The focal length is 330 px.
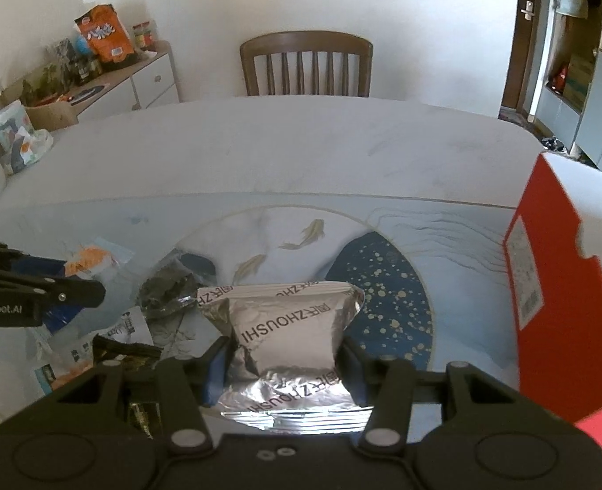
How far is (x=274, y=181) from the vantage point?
375mm

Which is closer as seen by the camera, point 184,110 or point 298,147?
point 298,147

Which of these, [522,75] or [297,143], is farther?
[522,75]

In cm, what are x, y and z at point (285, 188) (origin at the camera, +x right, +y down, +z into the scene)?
(-1.7, -6.3, 36.3)

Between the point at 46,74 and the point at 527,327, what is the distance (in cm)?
122.7

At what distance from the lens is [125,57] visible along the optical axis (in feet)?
2.867

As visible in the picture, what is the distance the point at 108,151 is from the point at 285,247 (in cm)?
40.0

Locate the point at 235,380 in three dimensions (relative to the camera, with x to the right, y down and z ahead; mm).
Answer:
(-26, 54, 123)

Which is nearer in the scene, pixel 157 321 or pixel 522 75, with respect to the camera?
pixel 157 321

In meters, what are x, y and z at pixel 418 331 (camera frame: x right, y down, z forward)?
(0.090, 0.064, 0.234)

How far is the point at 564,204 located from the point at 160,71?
122.8 centimetres

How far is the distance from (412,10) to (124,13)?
3.502 feet

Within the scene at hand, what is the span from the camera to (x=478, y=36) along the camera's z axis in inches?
35.26

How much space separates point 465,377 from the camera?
0.256 ft

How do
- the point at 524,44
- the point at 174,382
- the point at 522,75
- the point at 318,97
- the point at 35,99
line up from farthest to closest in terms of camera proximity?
1. the point at 522,75
2. the point at 524,44
3. the point at 35,99
4. the point at 318,97
5. the point at 174,382

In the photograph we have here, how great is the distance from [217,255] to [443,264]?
0.208 m

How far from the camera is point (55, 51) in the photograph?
29.53 inches

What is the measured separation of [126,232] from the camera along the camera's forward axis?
328 mm

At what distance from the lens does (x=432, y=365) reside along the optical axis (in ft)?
0.698

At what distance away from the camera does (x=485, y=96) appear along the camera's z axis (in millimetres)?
1065

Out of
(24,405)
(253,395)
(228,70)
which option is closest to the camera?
(253,395)

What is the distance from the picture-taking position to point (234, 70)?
3.659 ft

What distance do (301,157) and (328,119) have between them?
0.123 m
